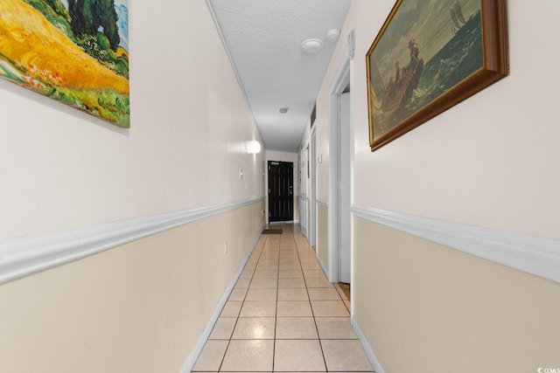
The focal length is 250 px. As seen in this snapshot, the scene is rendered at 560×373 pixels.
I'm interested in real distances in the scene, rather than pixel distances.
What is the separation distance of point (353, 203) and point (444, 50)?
48.4 inches

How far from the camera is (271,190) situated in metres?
8.06

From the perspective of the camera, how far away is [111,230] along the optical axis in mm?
787

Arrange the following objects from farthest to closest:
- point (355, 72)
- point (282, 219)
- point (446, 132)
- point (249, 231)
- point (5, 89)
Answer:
point (282, 219) → point (249, 231) → point (355, 72) → point (446, 132) → point (5, 89)

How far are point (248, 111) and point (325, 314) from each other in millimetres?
3091

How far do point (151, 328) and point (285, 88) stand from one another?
10.5ft

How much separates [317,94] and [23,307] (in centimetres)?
377

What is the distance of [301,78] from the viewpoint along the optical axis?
3207 millimetres

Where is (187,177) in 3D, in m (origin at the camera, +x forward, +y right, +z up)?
(1.46, -0.53, 0.05)

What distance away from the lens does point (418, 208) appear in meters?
1.00

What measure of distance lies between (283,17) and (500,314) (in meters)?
2.26

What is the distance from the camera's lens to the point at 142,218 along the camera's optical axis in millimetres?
964

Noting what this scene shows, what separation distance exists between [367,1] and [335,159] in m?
1.56

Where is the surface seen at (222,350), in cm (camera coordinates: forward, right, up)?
(163, -37, -105)

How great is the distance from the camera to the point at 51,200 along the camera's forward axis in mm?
609

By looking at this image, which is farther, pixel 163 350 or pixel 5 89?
pixel 163 350

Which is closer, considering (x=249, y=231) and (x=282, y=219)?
(x=249, y=231)

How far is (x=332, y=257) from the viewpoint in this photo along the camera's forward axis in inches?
112

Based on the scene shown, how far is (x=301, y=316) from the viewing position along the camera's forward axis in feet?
6.75

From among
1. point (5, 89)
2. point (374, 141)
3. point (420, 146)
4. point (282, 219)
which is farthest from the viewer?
point (282, 219)

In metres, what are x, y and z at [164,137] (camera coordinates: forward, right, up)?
(1.20, -0.54, 0.23)

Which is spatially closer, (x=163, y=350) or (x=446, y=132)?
(x=446, y=132)

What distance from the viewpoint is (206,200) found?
5.94 ft
